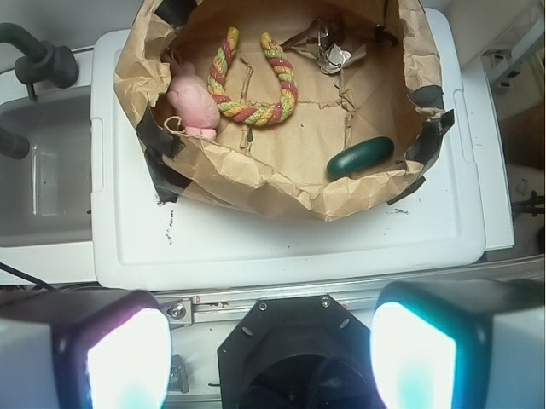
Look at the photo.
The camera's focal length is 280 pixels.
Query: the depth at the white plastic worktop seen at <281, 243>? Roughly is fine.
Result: 30 centimeters
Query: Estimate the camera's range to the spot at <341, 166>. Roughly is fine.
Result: 27 centimeters
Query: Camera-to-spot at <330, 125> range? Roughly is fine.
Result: 30 centimeters
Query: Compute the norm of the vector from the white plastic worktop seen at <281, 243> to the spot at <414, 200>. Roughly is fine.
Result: 15 centimeters
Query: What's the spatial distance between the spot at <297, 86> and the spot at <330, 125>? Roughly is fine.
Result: 5 centimeters
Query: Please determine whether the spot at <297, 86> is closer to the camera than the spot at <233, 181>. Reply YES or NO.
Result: NO
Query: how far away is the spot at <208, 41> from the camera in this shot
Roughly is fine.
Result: 30 centimeters
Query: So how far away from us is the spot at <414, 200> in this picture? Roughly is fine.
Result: 30 centimeters
